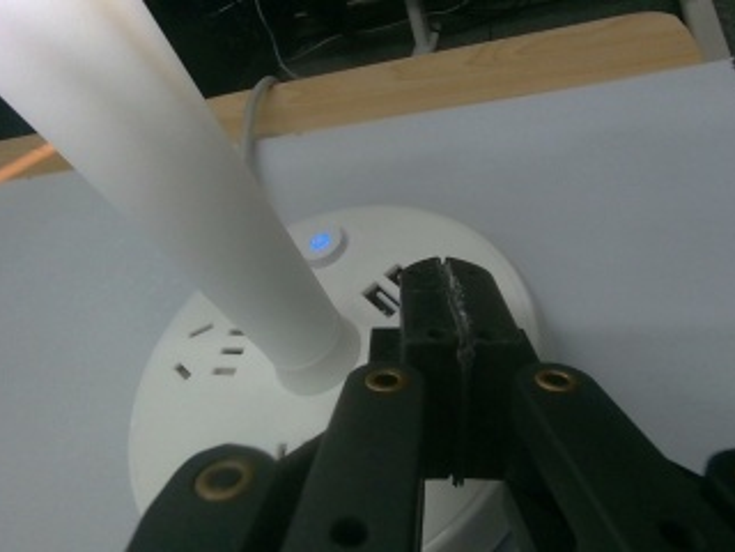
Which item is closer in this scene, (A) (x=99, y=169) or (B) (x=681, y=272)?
(A) (x=99, y=169)

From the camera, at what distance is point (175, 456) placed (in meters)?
0.131

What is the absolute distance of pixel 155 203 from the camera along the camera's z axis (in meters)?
0.082

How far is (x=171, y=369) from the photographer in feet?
0.493

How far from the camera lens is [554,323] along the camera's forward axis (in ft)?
0.498

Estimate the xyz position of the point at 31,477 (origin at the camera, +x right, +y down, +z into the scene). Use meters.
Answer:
(-0.118, 0.070, 0.180)

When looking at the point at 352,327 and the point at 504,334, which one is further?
the point at 352,327

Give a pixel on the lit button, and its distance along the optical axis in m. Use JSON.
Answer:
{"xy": [320, 242], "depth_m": 0.161}

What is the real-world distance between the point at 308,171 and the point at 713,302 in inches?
6.93

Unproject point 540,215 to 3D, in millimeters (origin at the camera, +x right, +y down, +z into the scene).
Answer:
(64, -22, 181)

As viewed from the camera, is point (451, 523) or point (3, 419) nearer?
point (451, 523)

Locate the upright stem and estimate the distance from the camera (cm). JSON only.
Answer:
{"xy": [182, 173], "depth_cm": 8.0}

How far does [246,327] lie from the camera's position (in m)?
0.112

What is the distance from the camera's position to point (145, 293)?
224 millimetres

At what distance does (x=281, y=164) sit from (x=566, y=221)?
145 millimetres

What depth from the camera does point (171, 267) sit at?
23.0cm

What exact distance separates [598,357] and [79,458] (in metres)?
0.176

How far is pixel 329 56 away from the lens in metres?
1.723

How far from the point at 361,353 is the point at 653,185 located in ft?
0.404
